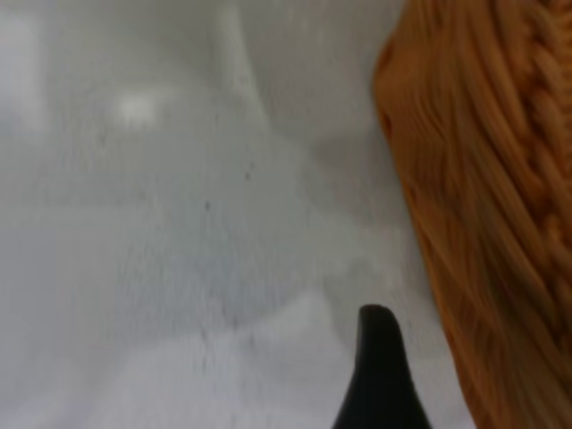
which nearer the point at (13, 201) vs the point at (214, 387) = The point at (13, 201)
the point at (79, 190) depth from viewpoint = 0.159 m
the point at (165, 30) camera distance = 0.155 m
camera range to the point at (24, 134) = 0.150 m
